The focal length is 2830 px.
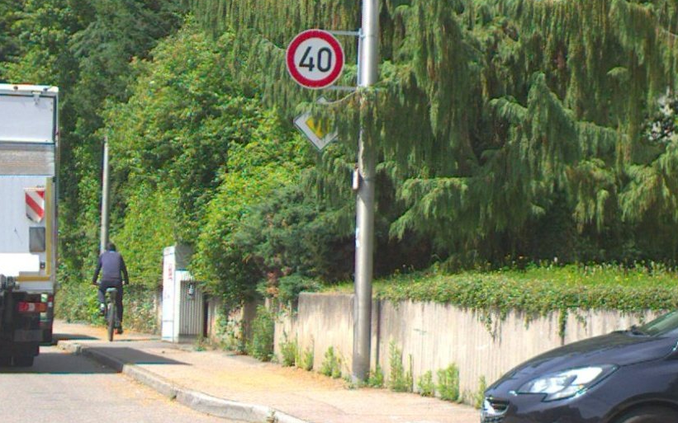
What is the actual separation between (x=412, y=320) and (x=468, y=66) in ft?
8.33

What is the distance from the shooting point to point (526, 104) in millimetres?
27839

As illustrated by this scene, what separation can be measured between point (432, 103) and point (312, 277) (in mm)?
7038

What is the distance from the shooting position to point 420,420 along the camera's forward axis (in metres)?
23.7

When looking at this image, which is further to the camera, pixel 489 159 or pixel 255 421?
pixel 489 159

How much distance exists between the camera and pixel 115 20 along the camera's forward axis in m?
62.0

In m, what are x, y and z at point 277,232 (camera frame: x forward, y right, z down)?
(36.22, -0.79, 0.27)

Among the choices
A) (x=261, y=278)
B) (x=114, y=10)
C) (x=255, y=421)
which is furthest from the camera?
(x=114, y=10)

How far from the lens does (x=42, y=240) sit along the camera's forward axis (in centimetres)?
3526

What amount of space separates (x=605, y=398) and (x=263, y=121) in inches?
963

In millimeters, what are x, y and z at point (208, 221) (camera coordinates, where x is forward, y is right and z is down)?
(45588, -2108, 155)

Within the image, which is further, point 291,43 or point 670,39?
point 291,43

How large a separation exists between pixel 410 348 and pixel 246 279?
13.5 meters

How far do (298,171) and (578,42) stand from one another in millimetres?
8798

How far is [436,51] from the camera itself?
32.4m

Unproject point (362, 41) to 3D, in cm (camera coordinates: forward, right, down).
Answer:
(2851, 23, -170)

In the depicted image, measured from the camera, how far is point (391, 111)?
28.2 meters

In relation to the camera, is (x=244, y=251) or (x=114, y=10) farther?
(x=114, y=10)

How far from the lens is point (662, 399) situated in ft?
54.1

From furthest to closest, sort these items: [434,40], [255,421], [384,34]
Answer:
[384,34] > [434,40] > [255,421]

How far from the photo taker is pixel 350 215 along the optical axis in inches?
1383

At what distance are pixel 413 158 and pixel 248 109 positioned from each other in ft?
38.0

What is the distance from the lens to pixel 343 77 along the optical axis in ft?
93.4
